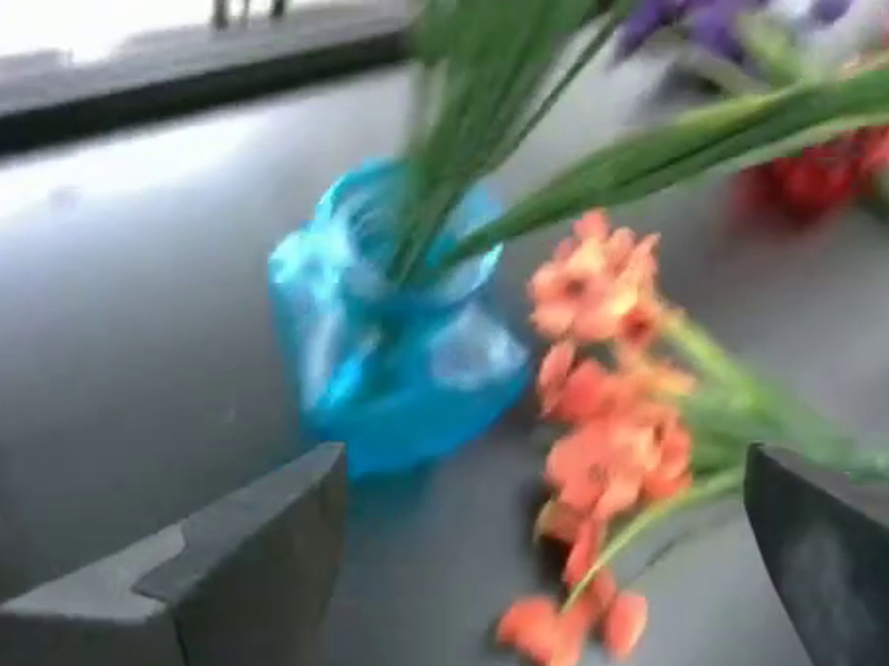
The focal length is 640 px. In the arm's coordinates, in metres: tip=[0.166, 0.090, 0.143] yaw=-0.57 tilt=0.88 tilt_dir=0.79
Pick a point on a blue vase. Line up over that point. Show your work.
Blue vase: at (390, 354)
Where the gripper would land: (422, 600)
Error right in the image ≈ -0.025 m
Error up in the image ≈ 0.053 m
Image right, in the arm's axes = (cos(yaw), sin(yaw)) = (cos(-0.57), sin(-0.57)) = (0.842, -0.540)
Image up, in the arm's axes = (-sin(yaw), cos(yaw)) = (0.540, 0.842)
Move = error right × image right + error up × image up = -0.025 × (0.842, -0.540) + 0.053 × (0.540, 0.842) = (0.008, 0.058) m
Goal = tip + move = (0.166, 0.090) + (0.008, 0.058) = (0.174, 0.148) m
Length of the move = √(0.008² + 0.058²) = 0.059 m
Lined up before moving (within 0.02 m)? 0.059 ≥ 0.02, so no
